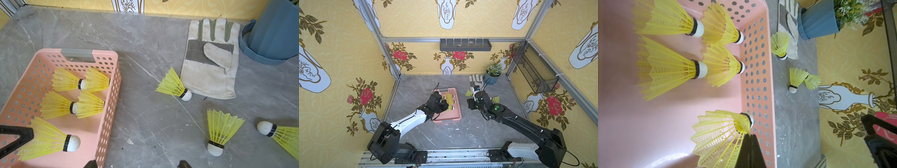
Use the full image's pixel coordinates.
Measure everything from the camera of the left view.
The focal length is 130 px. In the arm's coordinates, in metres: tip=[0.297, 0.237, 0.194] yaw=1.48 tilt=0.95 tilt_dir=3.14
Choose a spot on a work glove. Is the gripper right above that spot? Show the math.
Work glove: at (210, 69)
Spot straight below the gripper: (145, 167)
Gap right in the picture ≈ 0.177 m
Gap up in the picture ≈ 0.215 m
Picture right, in the arm's axes = (cos(yaw), sin(yaw)) = (cos(1.48), sin(1.48)) = (0.091, 0.996)
Picture up, in the arm's axes = (-sin(yaw), cos(yaw)) = (-0.996, 0.091)
Move = gap right × picture right + gap up × picture up = 0.177 × (0.091, 0.996) + 0.215 × (-0.996, 0.091) = (-0.198, 0.196) m
Target = tip + move = (0.297, 0.237) + (-0.198, 0.196) = (0.099, 0.433) m
Length of the move = √((-0.198)² + 0.196²) = 0.279 m
Lined up (within 0.02 m)? 0.279 ≥ 0.02, so no
